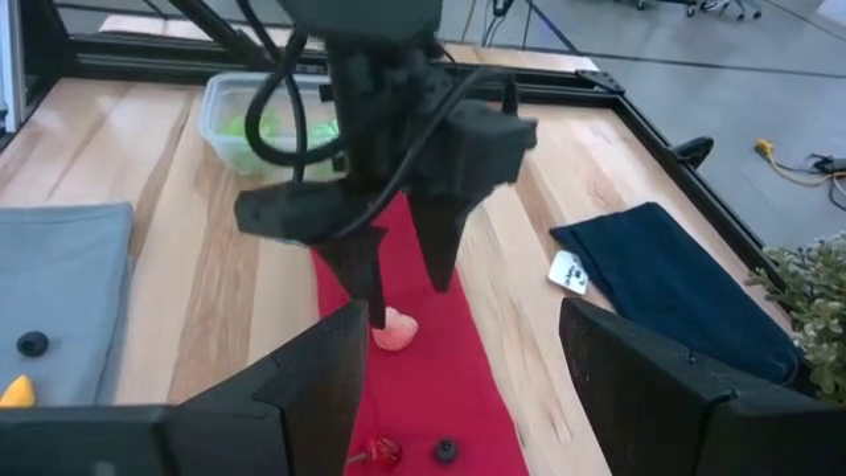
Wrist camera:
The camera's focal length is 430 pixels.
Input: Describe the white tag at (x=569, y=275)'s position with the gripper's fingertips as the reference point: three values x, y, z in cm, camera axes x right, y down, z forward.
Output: (12.4, 1.5, 28.9)
